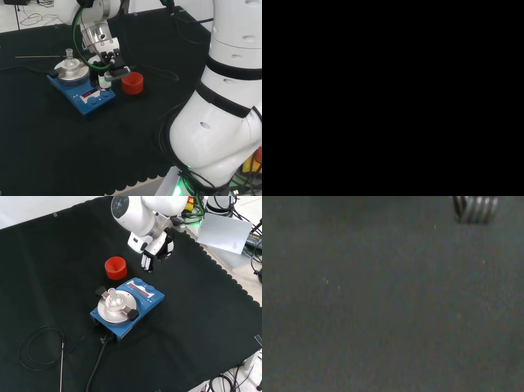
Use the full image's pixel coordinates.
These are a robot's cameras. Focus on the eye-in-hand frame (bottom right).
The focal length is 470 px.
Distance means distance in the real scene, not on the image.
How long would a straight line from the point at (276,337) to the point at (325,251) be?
0.057 m
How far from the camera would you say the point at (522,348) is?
0.262 m
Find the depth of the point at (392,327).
0.265 m
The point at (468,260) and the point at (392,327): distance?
0.059 m
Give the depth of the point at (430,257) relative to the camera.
0.272 m
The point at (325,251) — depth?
0.274 m
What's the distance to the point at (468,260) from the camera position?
0.271 m
